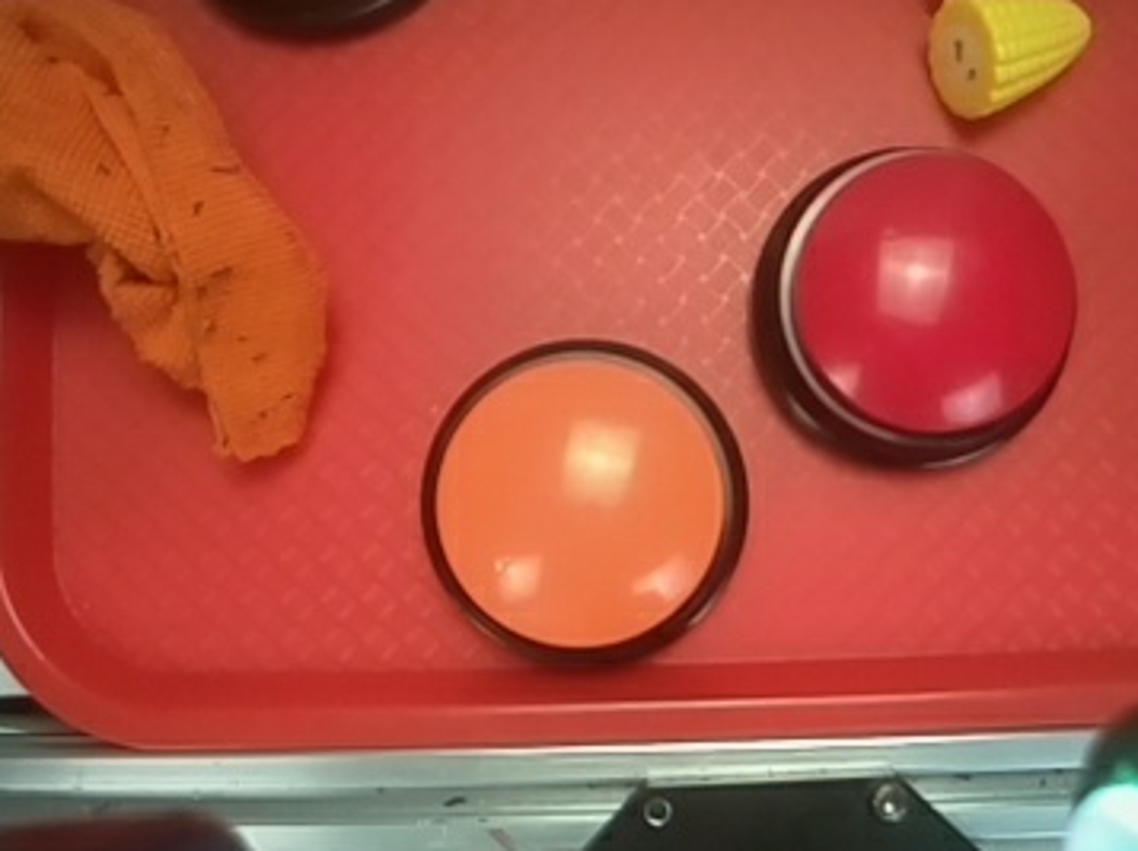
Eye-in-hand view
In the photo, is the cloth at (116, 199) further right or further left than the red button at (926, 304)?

Left.

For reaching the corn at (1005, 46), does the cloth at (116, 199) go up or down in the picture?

Up.

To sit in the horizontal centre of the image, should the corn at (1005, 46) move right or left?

Left.

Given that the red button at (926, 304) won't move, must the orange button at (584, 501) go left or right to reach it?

Right.

